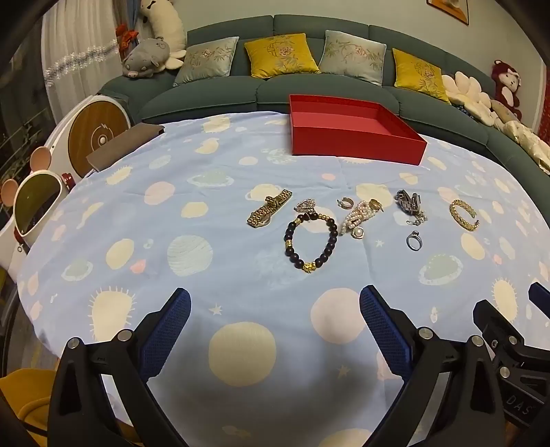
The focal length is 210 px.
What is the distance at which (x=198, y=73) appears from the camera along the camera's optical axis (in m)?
1.038

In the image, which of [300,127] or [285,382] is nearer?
[285,382]

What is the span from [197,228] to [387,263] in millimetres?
203

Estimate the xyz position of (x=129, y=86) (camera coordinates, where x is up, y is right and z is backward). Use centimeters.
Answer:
(86.6, -88.1, -82.4)

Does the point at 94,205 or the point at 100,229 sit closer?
the point at 100,229

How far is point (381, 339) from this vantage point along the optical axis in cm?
8.2

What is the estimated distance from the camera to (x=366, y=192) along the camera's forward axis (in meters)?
0.260

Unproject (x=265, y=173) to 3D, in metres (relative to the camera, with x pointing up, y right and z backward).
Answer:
(0.082, -0.016, -0.294)

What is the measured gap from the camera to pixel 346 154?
1.043 feet

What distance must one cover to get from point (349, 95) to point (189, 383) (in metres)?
1.101

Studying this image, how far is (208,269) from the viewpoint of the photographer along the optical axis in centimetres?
19.0

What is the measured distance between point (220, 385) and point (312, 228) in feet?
0.562

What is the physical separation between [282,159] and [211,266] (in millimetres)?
206

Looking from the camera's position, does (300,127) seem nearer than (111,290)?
No

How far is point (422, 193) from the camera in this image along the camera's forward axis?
0.857ft

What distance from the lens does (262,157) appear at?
326mm

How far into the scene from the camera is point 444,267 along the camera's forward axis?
0.177 metres

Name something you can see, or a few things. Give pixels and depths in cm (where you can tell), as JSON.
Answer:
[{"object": "silver watch", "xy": [407, 201], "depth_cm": 22.9}, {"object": "table", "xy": [103, 213], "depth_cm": 25.1}, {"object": "gold bangle", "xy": [464, 215]}, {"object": "dark bead bracelet", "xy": [311, 242]}, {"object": "ring", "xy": [414, 241]}, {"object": "red box", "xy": [354, 138], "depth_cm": 29.3}]
